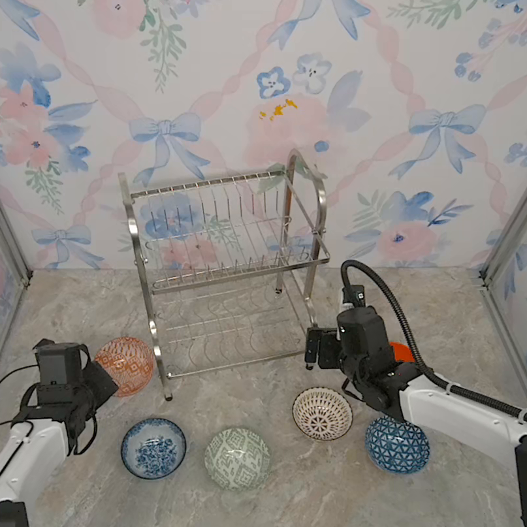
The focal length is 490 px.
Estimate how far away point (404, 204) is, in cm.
111.0
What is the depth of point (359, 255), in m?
1.227
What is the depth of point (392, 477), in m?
0.899
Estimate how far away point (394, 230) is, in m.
1.170
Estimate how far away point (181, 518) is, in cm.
85.6
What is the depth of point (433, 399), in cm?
60.4
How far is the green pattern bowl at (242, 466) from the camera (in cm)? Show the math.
Physical span ~ 11.5 cm
Endpoints: (219, 489), (265, 443)
Apparent span = sqrt((265 - 219)**2 + (489 - 443)**2) = 65 px
Depth = focal length * physical span / apparent span = 490 * 11.5 / 65 = 86.7 cm
